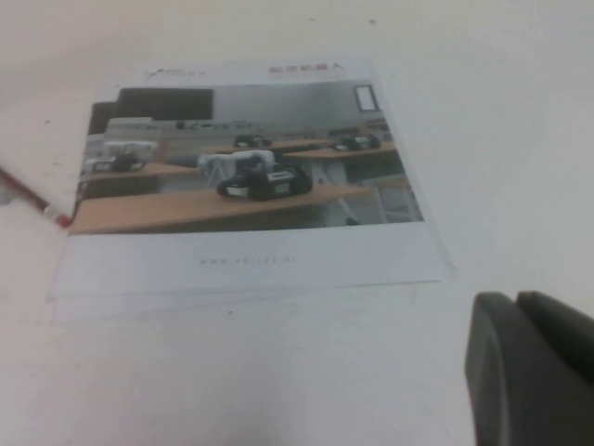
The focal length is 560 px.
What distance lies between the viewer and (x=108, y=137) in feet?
1.401

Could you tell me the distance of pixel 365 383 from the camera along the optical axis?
25.7 cm

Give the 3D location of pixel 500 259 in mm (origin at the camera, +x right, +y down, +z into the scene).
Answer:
(117, 17, 313)

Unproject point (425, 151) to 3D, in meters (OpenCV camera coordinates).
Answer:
(0.096, -0.055, 0.396)

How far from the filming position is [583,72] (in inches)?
18.96

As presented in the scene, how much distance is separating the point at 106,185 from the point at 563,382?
13.71 inches

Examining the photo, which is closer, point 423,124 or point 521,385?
point 521,385

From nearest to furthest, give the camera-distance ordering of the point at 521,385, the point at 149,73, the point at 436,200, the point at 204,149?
the point at 521,385 → the point at 436,200 → the point at 204,149 → the point at 149,73

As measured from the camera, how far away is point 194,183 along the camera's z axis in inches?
14.87

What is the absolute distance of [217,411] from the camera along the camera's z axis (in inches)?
9.80

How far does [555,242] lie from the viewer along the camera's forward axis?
323mm

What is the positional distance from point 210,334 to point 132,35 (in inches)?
15.90

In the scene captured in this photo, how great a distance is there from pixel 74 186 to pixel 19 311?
111 mm

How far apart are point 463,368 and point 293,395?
0.080m

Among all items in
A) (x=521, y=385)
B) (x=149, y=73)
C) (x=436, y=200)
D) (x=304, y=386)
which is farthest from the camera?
(x=149, y=73)

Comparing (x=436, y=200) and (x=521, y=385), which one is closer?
(x=521, y=385)

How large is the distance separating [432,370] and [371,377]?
29 mm

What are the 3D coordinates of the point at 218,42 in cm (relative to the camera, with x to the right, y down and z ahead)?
(-7.0, -18.5, 55.6)

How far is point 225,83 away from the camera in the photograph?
487 millimetres

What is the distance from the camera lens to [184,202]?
363 mm

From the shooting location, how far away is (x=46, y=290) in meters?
0.309

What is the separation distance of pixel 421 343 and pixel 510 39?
38.2 centimetres

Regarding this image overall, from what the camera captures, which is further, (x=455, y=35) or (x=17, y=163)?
(x=455, y=35)
